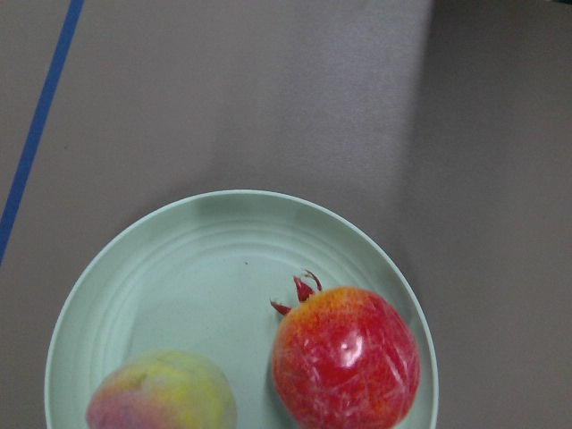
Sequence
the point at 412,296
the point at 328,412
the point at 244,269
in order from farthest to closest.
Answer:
1. the point at 244,269
2. the point at 412,296
3. the point at 328,412

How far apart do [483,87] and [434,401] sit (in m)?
0.206

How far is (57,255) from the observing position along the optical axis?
277 mm

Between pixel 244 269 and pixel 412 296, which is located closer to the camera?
pixel 412 296

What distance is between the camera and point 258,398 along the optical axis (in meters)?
0.252

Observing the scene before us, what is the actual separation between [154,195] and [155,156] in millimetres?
27

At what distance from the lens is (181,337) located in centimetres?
25.9

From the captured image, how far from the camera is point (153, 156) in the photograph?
0.285 meters

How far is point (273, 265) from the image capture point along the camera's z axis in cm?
26.3

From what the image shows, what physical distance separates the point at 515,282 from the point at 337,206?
12.3 centimetres

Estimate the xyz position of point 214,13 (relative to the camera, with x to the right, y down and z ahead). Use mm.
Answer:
(-52, -143, 297)

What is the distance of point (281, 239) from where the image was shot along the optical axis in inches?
10.39

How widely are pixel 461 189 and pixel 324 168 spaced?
9.1 cm

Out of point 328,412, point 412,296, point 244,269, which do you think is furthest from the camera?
point 244,269

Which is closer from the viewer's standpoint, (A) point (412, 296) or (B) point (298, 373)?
(B) point (298, 373)

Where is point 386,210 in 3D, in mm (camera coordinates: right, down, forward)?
(67, -2, 273)

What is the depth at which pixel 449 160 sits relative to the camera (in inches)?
10.88

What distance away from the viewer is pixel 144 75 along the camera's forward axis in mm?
293

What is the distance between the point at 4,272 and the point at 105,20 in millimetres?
191

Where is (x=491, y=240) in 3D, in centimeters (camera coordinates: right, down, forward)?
(13.3, 1.8, 26.8)

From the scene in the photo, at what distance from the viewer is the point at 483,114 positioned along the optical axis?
28.0cm

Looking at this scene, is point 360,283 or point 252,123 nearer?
point 360,283

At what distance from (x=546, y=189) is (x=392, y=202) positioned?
101 millimetres
